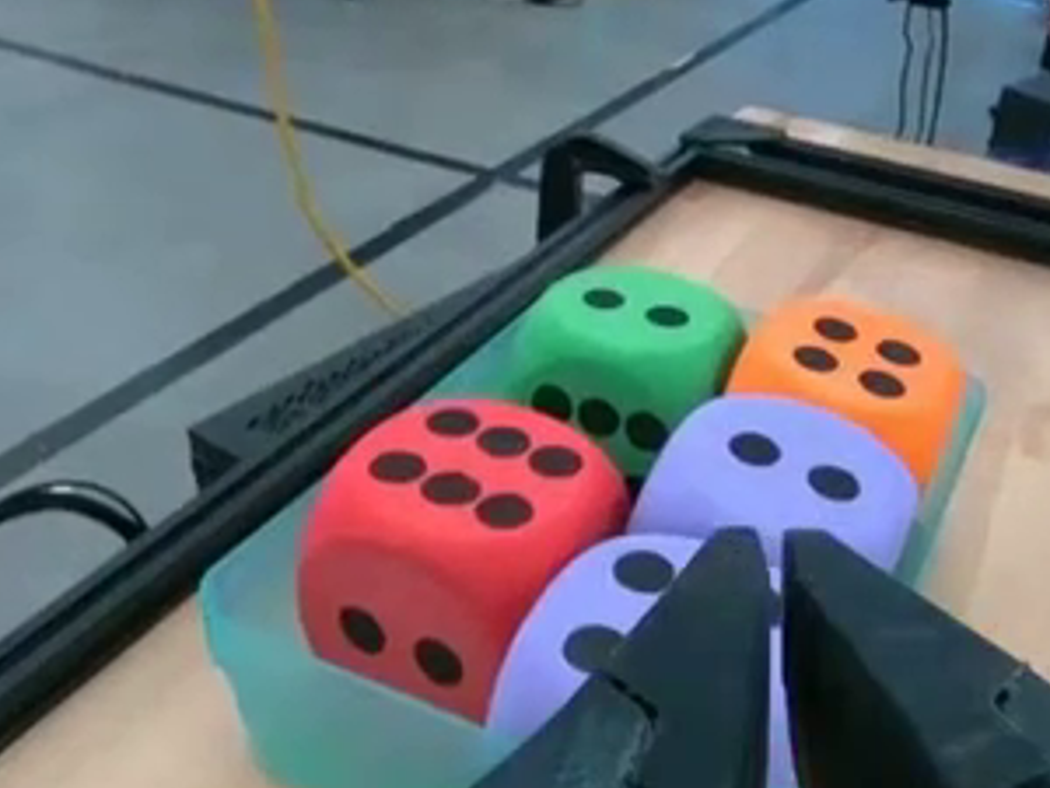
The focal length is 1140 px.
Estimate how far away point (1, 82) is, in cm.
309.4
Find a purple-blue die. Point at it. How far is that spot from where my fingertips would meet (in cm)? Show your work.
Where the fingertips would meet: at (772, 566), depth ≈ 11.0 cm
Purple-blue die: at (771, 467), depth ≈ 35.4 cm
Forward = object depth − fingertip depth = 35.4 − 11.0 = 24.4 cm
Right of the fingertips ≈ 2.2 cm
Down from the fingertips ≈ 1.2 cm
Distance = √(forward² + right² + down²) = √(24.4² + 2.2² + 1.2²) = 24.5 cm
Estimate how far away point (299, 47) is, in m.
3.595
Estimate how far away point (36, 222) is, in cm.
243.4
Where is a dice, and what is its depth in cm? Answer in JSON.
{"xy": [474, 492], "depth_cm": 32.6}
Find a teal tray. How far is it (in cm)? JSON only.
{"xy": [365, 747], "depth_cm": 30.3}
